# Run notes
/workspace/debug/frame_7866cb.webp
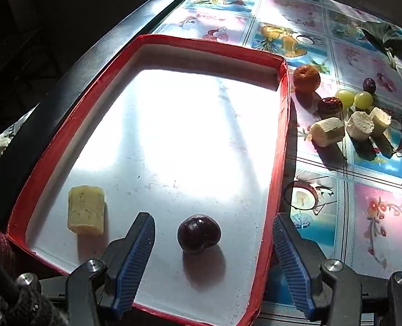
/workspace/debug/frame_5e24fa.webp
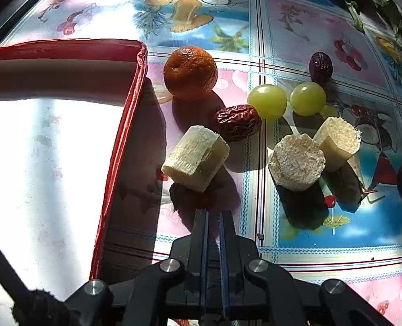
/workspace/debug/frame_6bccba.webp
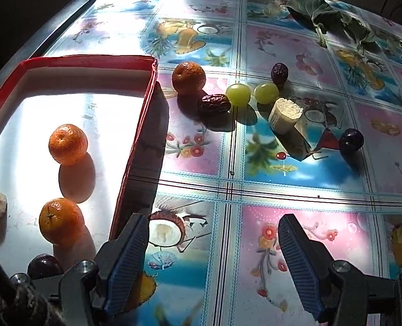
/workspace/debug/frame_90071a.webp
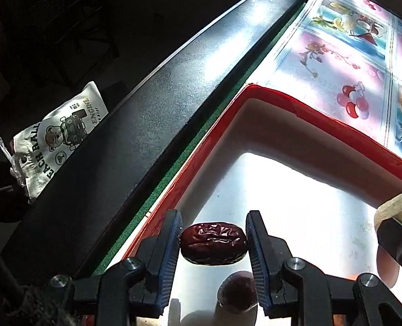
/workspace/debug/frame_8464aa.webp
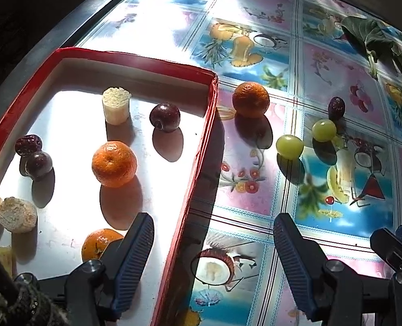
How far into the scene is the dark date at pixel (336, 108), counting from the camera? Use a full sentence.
The dark date at pixel (336, 108) appears at a camera distance of 0.244 meters.
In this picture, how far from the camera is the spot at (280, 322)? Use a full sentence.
Looking through the camera, the spot at (280, 322) is about 0.161 meters away.
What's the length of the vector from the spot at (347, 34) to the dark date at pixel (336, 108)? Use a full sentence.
Measured point to point, the spot at (347, 34) and the dark date at pixel (336, 108) are 0.239 meters apart.
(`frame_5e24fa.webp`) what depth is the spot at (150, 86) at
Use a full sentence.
The range from the camera to the spot at (150, 86) is 0.174 meters.
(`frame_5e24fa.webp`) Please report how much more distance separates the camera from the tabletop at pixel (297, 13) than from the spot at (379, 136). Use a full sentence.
Depth-wise, the tabletop at pixel (297, 13) exceeds the spot at (379, 136) by 0.067 meters.
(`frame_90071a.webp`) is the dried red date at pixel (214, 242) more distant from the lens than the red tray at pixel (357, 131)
No.
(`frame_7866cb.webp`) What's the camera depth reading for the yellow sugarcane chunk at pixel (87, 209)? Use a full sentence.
From the lens, the yellow sugarcane chunk at pixel (87, 209) is about 0.174 meters away.
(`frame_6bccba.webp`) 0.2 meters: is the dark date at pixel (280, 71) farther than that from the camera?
Yes.
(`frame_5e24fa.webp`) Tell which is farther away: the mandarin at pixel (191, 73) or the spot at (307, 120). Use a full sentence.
Between the mandarin at pixel (191, 73) and the spot at (307, 120), the object deeper in the scene is the spot at (307, 120).
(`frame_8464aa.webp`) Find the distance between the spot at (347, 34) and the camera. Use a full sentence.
By my estimate, the spot at (347, 34) is 0.356 meters from the camera.
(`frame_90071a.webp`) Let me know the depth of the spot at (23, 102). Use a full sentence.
Looking through the camera, the spot at (23, 102) is about 1.150 meters away.
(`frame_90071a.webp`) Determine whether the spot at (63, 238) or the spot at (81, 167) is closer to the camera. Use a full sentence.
Of the spot at (63, 238) and the spot at (81, 167), the camera is closer to the spot at (63, 238).
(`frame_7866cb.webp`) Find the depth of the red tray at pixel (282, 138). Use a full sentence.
The distance between the lens and the red tray at pixel (282, 138) is 0.210 meters.
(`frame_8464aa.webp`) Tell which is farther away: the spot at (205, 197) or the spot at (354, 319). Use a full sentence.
Of the spot at (205, 197) and the spot at (354, 319), the more remote from the camera is the spot at (205, 197).
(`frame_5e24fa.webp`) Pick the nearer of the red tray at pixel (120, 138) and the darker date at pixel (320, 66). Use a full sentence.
Between the darker date at pixel (320, 66) and the red tray at pixel (120, 138), the nearer to the camera turns out to be the red tray.
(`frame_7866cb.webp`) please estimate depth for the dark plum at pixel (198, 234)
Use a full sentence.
From where the picture was taken, the dark plum at pixel (198, 234) is about 0.170 meters away.
